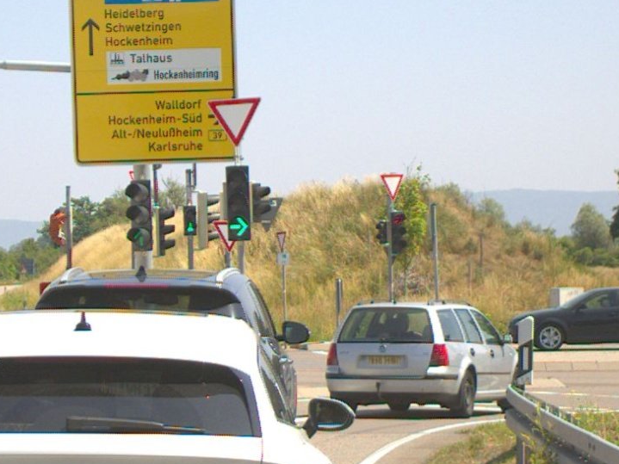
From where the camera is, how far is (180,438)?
933 cm

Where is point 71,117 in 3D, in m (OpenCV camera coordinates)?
(-3.81, -1.83, 47.28)

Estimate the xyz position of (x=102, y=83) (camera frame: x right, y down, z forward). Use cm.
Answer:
(-333, -236, 4732)

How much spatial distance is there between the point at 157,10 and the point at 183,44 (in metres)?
0.69

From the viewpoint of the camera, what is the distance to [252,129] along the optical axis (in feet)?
148

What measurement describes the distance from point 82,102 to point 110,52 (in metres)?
0.92

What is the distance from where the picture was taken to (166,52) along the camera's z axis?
4744 cm

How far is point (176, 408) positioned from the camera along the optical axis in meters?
9.58

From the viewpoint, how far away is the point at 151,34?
4742cm

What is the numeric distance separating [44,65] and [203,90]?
8.53ft

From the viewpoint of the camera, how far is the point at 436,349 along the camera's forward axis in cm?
3521

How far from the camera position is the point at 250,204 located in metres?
48.0

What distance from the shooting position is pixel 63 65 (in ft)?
156

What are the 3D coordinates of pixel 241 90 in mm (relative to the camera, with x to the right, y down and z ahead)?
(-1101, -2254, 47541)

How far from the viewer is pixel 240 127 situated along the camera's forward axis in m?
47.5
